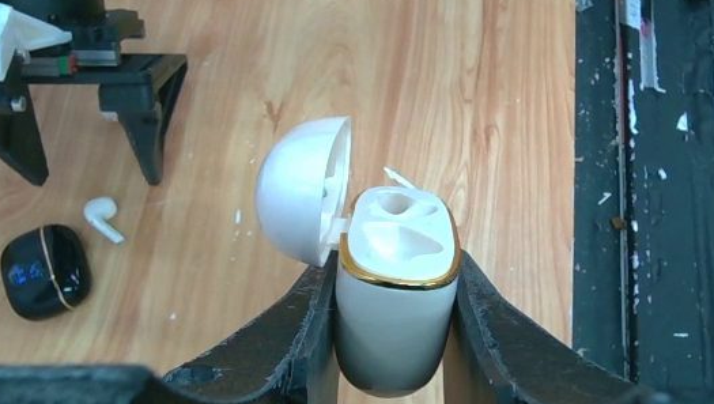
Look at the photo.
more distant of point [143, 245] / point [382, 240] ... point [143, 245]
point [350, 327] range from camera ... 0.103 m
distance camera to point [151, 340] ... 0.352 m
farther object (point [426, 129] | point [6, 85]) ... point [426, 129]
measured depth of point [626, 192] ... 0.383 m
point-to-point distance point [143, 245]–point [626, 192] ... 0.314 m
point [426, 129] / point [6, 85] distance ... 0.245 m
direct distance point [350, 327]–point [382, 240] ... 0.016 m
